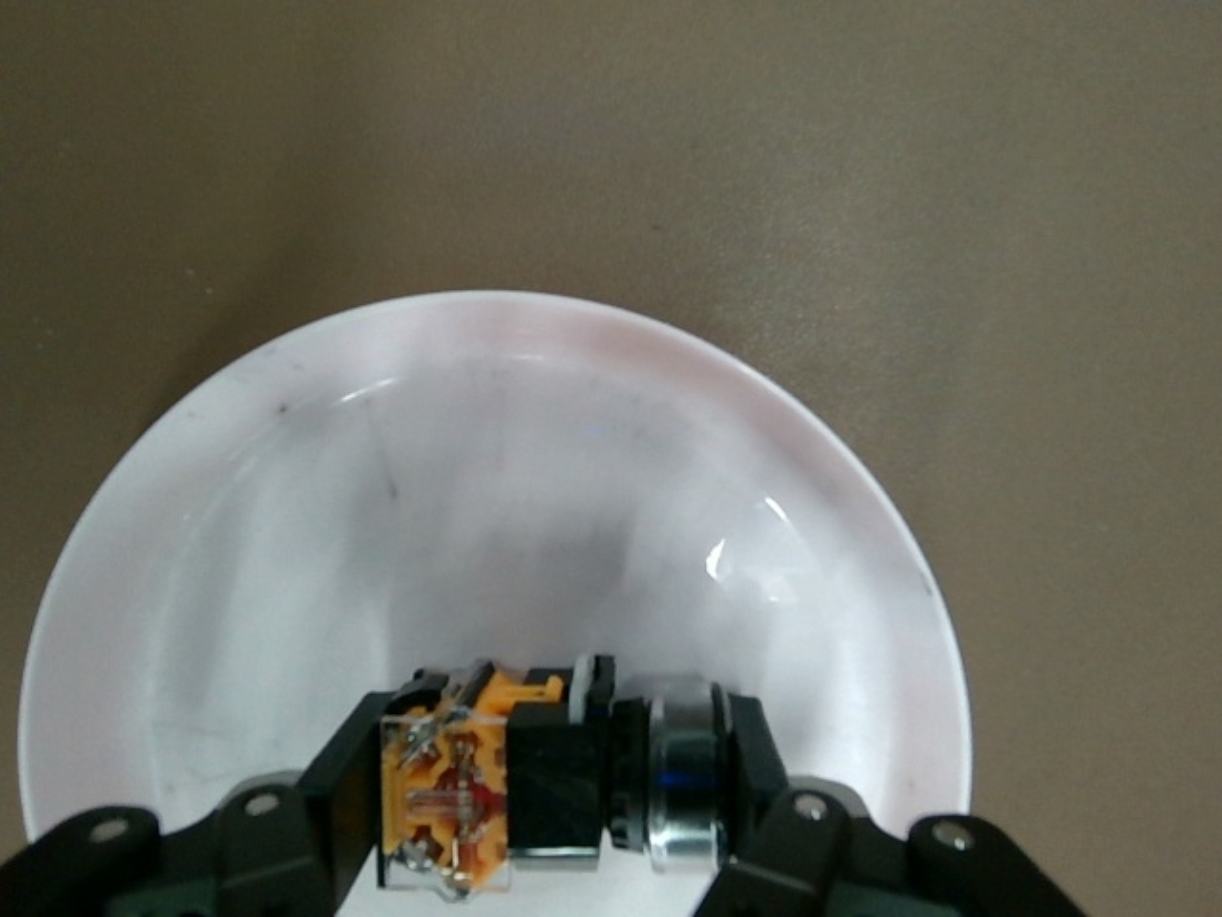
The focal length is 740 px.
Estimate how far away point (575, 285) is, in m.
0.152
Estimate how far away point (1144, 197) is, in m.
0.148
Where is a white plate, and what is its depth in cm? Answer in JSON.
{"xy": [447, 478], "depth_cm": 15.8}
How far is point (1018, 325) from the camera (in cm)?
14.9
